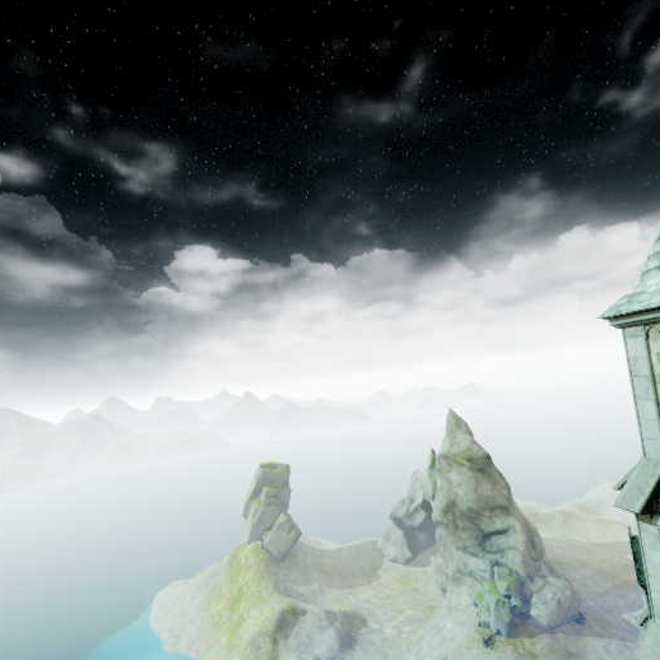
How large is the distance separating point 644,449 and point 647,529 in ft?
8.23

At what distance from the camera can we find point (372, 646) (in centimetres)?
5655

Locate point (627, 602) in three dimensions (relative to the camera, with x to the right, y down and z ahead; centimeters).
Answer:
(4554, 4182, 5861)

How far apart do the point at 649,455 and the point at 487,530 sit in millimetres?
57656

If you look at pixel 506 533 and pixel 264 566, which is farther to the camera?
pixel 264 566

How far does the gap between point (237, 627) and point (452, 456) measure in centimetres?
4383

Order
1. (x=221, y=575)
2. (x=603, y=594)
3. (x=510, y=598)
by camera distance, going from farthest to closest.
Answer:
(x=221, y=575)
(x=603, y=594)
(x=510, y=598)

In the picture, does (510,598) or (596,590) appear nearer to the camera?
(510,598)

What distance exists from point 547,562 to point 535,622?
11.0m

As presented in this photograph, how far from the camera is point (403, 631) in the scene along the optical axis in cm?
5920

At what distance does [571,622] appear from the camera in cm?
5251

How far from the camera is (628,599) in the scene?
5901cm

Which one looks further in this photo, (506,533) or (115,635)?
(115,635)

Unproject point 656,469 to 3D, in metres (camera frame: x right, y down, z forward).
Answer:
(10.40, 4.49, 12.40)

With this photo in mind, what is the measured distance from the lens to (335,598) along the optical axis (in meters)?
70.0

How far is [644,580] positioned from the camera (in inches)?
493

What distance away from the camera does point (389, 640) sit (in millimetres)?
57518

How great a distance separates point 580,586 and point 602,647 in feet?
46.4

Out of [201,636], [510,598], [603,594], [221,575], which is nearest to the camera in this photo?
[510,598]

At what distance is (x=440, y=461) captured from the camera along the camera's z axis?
65971 millimetres

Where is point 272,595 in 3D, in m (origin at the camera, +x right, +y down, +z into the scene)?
(-9.50, 44.34, 65.38)

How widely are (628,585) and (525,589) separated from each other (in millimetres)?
21966

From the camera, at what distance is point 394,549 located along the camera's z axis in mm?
76926
